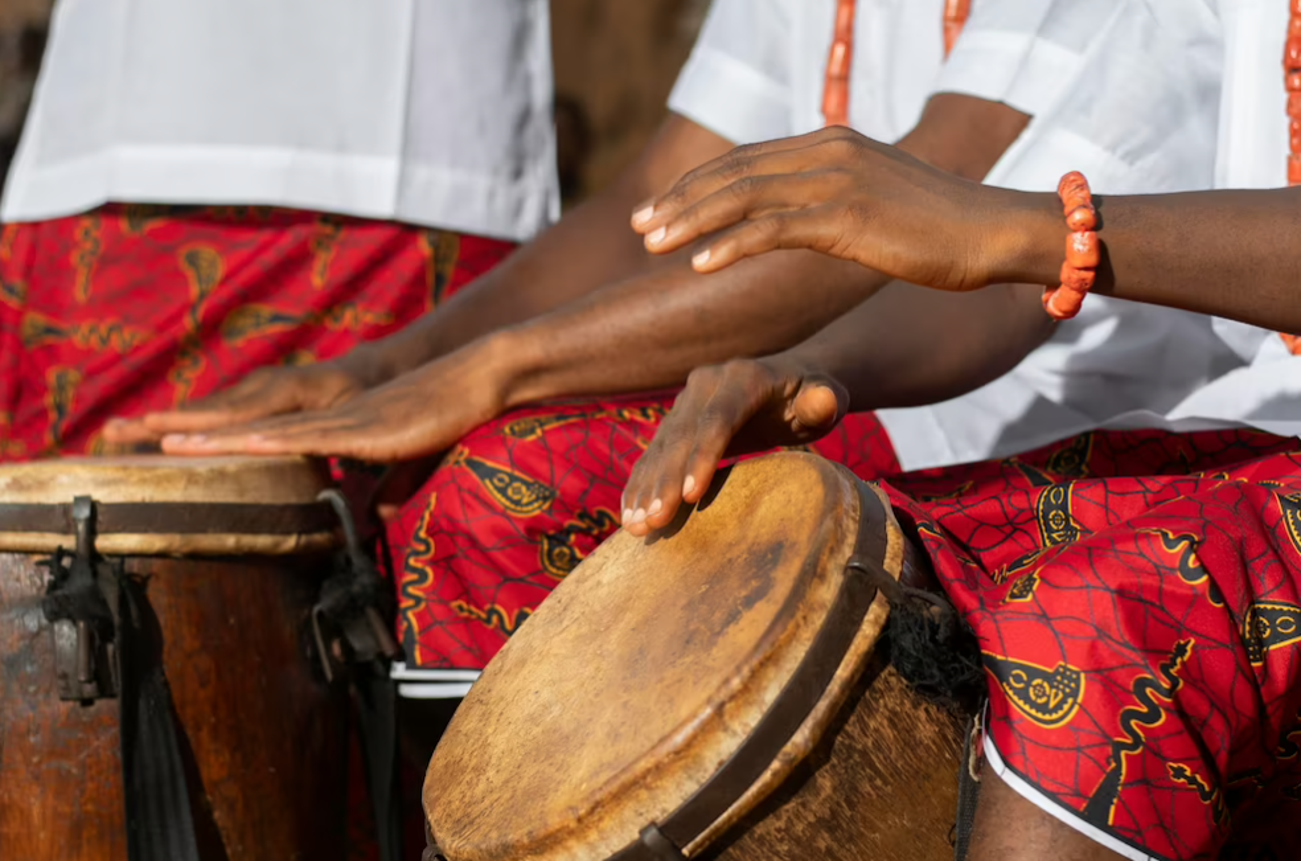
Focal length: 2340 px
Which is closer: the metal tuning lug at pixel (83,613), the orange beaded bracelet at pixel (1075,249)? Closer: the orange beaded bracelet
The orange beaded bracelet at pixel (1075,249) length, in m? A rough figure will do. About 0.07 meters, I think.
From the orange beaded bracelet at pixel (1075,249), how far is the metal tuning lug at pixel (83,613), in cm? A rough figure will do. I get 60 centimeters.
